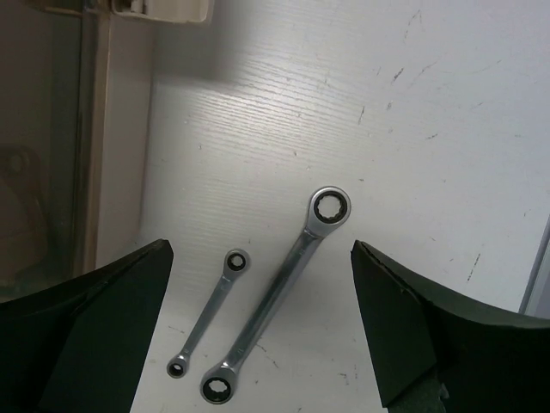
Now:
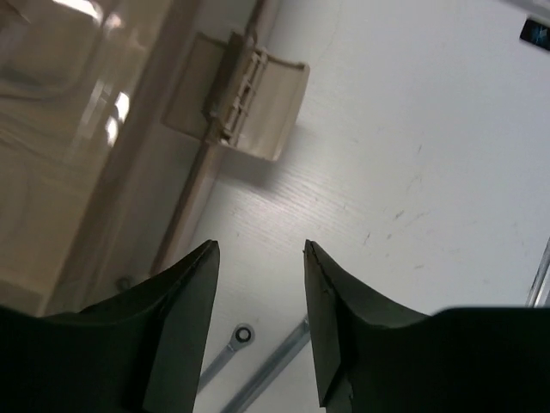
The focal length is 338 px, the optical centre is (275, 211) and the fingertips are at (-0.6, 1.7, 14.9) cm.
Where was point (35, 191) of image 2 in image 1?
out of view
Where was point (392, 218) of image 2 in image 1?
[389, 81]
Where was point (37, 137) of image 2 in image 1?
out of view
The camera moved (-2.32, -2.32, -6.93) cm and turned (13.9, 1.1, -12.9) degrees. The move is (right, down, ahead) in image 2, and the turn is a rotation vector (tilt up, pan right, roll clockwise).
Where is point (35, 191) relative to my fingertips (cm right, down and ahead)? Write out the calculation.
In image 1: out of view, so can't triangulate
Estimated depth ≈ 16.3 cm
Right of the camera = (x - centre x) × depth / focal length = (35 - 275) × 16.3 / 338 = -11.6 cm
Down from the camera = (y - centre y) × depth / focal length = (191 - 211) × 16.3 / 338 = -1.0 cm
Offset = (right, down, depth) - fingertips = (-11.6, -1.0, 16.3) - (-0.6, 1.7, 14.9) = (-11.0, -2.7, 1.4) cm
Between the fingers? no
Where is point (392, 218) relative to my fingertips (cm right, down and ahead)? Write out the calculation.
In image 1: (389, 81)
Lens distortion: small
With the camera's turn undone = (389, 81) rotated by (-13.9, -1.1, 12.9) degrees = (392, 194)
Disparity in y = 194 - 218 = -24 px
Pixels from centre = 194 - 211 = -17 px
Depth = (focal length × move down - pixels from centre × move ahead) / disparity = (338 × (-2.32) - (-17) × (-6.93)) / (-24) = (-784.16 - 117.81) / (-24) = -901.97 / (-24) = 37.6 cm
Right of the camera = (x - centre x) × depth / focal length = (392 - 275) × 37.6 / 338 = 13.0 cm
Down from the camera = (y - centre y) × depth / focal length = (218 - 211) × 37.6 / 338 = 0.8 cm
Offset = (right, down, depth) - fingertips = (13.0, 0.8, 37.6) - (-0.6, 1.7, 14.9) = (13.6, -0.9, 22.7) cm
Between the fingers? no
